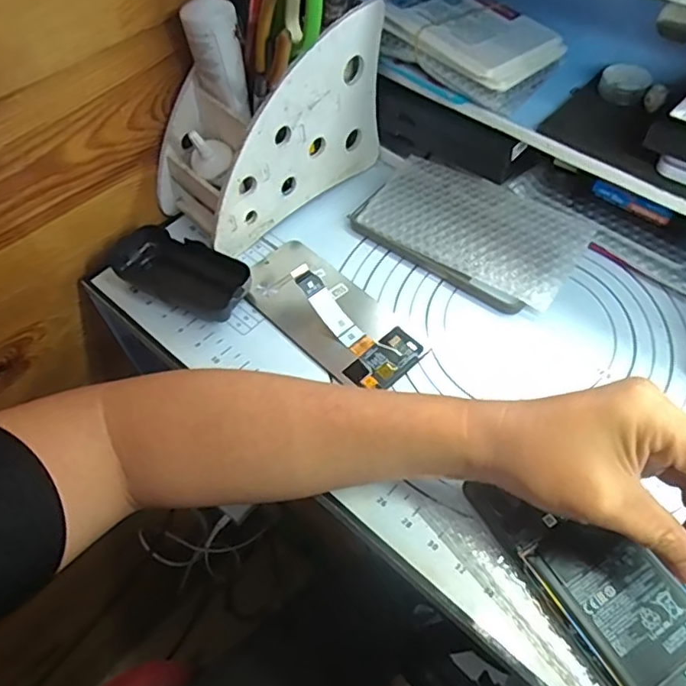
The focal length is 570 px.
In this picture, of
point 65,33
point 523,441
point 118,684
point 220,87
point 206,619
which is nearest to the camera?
point 523,441

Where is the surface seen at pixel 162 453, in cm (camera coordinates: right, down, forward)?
(-10.1, 6.2, 32.0)

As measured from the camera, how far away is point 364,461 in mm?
319

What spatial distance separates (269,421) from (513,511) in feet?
0.50

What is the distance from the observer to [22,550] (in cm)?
26.9

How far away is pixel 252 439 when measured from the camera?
31.7 centimetres

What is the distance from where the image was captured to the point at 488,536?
0.34 meters

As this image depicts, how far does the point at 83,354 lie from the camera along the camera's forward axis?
0.51 metres

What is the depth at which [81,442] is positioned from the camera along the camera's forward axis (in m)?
0.31

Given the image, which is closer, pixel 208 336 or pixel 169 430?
pixel 169 430

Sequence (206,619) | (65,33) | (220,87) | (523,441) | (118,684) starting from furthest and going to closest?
(206,619), (118,684), (220,87), (65,33), (523,441)

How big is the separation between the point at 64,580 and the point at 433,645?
1.501 feet

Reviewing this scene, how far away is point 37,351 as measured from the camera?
475mm

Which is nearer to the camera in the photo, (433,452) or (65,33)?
(433,452)

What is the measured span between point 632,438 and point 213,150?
34.8cm

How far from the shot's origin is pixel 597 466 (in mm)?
260

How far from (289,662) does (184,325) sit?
0.37m

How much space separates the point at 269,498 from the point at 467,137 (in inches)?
12.84

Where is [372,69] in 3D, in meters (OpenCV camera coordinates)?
(0.024, -0.217, 0.451)

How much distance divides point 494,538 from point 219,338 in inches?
9.31

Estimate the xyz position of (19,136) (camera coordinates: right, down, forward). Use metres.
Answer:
(-0.206, -0.132, 0.368)

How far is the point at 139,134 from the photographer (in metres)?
0.43

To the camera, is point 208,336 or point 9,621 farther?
point 9,621
